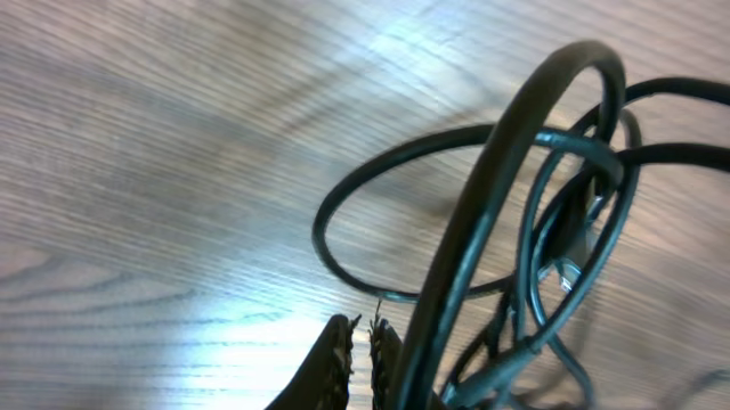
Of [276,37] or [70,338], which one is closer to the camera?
[276,37]

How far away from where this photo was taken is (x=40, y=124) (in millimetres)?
162

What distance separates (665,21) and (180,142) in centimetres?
26.1

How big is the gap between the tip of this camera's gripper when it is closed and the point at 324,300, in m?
0.12

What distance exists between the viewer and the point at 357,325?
8.71 inches

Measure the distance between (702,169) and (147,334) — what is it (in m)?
0.34

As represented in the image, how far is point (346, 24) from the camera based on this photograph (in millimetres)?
172

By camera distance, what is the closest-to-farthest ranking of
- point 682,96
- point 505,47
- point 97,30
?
point 97,30 → point 505,47 → point 682,96

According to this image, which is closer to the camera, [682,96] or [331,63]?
[331,63]

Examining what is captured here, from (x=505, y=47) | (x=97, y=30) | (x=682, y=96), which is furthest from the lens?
(x=682, y=96)

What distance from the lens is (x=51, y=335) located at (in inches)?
7.53

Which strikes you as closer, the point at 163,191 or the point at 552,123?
the point at 163,191

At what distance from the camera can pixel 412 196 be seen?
20.3 centimetres

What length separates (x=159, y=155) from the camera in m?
0.17

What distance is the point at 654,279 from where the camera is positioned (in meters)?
0.25

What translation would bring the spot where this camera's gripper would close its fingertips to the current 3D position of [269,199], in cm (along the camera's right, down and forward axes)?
(-4.8, -3.7, 9.5)

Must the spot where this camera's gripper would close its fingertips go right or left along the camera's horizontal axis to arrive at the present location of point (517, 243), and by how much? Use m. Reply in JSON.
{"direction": "right", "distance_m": 0.089}

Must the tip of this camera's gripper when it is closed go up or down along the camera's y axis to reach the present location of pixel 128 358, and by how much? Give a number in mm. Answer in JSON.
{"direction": "down", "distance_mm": 51}

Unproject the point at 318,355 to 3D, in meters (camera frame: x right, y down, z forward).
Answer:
(-0.009, 0.029, 0.071)

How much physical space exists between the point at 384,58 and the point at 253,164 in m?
0.08

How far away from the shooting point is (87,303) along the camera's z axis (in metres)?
0.19

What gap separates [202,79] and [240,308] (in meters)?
0.12

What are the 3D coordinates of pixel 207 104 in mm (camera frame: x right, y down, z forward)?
(-74, -47, 171)

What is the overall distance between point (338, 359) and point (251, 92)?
14.1 cm

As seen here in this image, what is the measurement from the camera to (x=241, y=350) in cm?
21.3

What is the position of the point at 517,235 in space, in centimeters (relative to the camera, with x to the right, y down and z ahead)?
(9.0, 1.8, 22.2)
